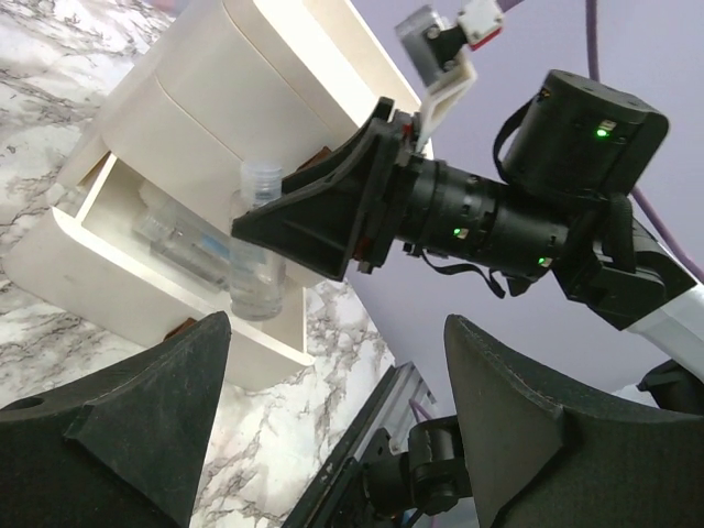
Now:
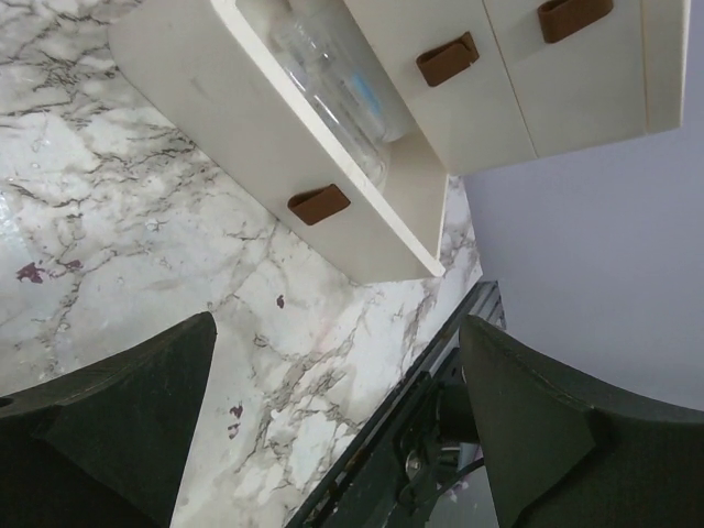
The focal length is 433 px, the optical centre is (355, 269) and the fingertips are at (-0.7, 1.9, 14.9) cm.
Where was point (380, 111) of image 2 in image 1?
[231, 256]
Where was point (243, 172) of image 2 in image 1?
[126, 328]
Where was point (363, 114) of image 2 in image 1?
[218, 262]
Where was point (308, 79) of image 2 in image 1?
[167, 250]
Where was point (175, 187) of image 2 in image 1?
[66, 354]
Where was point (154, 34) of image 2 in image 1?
[32, 257]
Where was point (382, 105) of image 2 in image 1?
[232, 251]
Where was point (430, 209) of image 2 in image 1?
[294, 317]
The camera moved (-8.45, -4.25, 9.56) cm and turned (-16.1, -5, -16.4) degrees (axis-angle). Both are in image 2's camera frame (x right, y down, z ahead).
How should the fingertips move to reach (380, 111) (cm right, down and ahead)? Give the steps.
In image 1: (231, 256)
Lens distortion: small
With the camera's turn undone = (231, 256) rotated by (16.1, 5, 16.4) degrees = (291, 102)
Disparity in x = 291 - 380 = -89 px
Pixels from centre = 291 - 355 = -64 px
Depth = (focal length * move right - pixels from centre * move ahead) / disparity = (433 * (-8.45) - (-64) * 9.56) / (-89) = (-3658.85 - (-611.84)) / (-89) = -3047.01 / (-89) = 34.2 cm
Right of the camera = (x - centre x) * depth / focal length = (380 - 355) * 34.2 / 433 = 2.0 cm
Down from the camera = (y - centre y) * depth / focal length = (111 - 269) * 34.2 / 433 = -12.5 cm
Offset = (right, down, depth) - fingertips = (2.0, -12.5, 34.2) - (-0.7, 1.9, 14.9) = (2.7, -14.4, 19.3) cm
Between the fingers? no
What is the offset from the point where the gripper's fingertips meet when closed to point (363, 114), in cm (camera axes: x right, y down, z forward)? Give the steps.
In image 1: (218, 262)
Lens distortion: small
With the camera's turn undone = (218, 262) rotated by (16.1, 5, 16.4) degrees = (277, 104)
Disparity in x = 277 - 363 = -86 px
Pixels from centre = 277 - 355 = -78 px
Depth = (focal length * move right - pixels from centre * move ahead) / disparity = (433 * (-8.45) - (-78) * 9.56) / (-86) = (-3658.85 - (-745.68)) / (-86) = -2913.17 / (-86) = 33.9 cm
Right of the camera = (x - centre x) * depth / focal length = (363 - 355) * 33.9 / 433 = 0.6 cm
Down from the camera = (y - centre y) * depth / focal length = (114 - 269) * 33.9 / 433 = -12.1 cm
Offset = (right, down, depth) - fingertips = (0.6, -12.1, 33.9) - (-0.7, 1.9, 14.9) = (1.3, -14.0, 19.0) cm
Between the fingers? no
